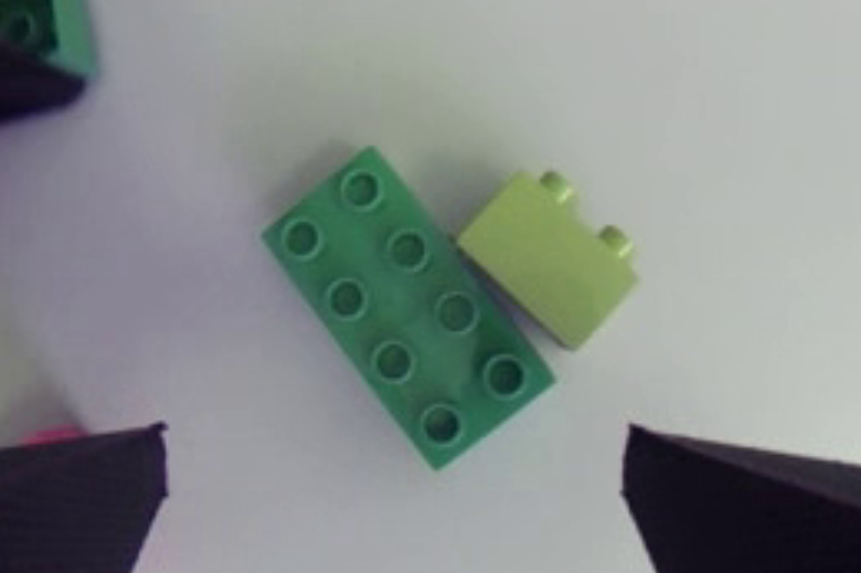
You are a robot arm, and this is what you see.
With a gradient filter shading the lower part of the frame, which of the small lime brick at [554, 250] or the small green brick at [38, 11] receives heavier shading?

The small lime brick.

If the robot turned its wrist camera as little as possible so that the small green brick at [38, 11] ended up dead centre, would it turn left or right?

Left.

If the wrist camera rolled 180 degrees about its lens axis, on which side of the large dark green brick at [405, 312] would the small green brick at [38, 11] appear, right or left?

Right.

Were this image turned on its side counterclockwise, would the large dark green brick at [405, 312] be shown above or below the small lime brick at [554, 250]?

Below.

